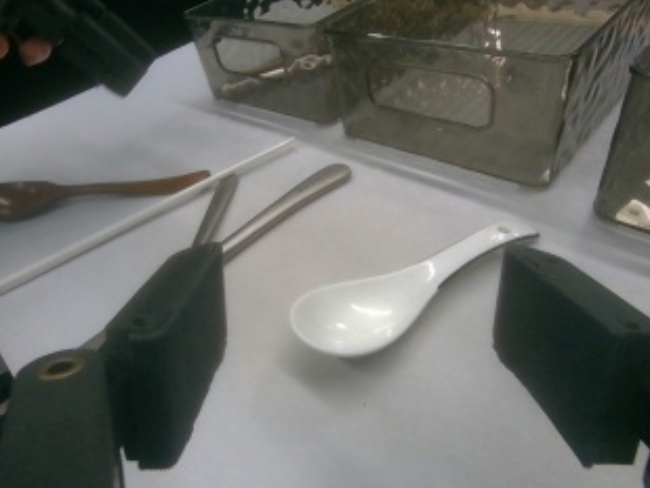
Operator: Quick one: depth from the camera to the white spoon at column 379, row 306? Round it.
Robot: The depth is 20 centimeters.
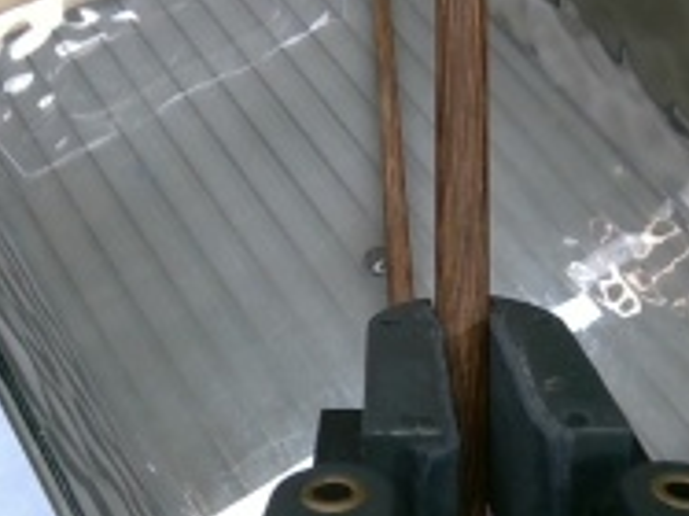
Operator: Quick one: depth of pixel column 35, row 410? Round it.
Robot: The depth is 12 centimeters.
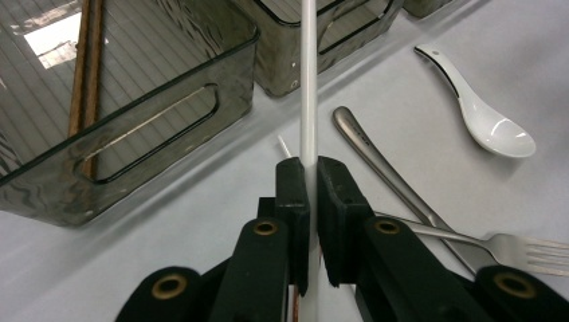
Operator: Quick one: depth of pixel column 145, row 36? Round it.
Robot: The depth is 24 centimeters.
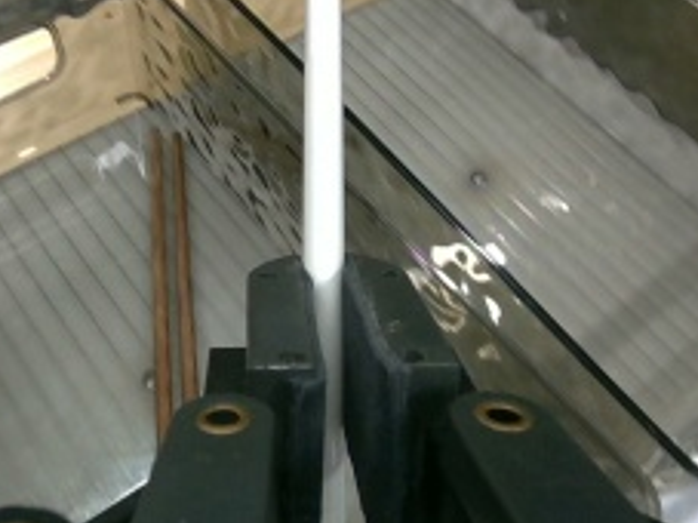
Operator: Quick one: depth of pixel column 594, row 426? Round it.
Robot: The depth is 18 centimeters.
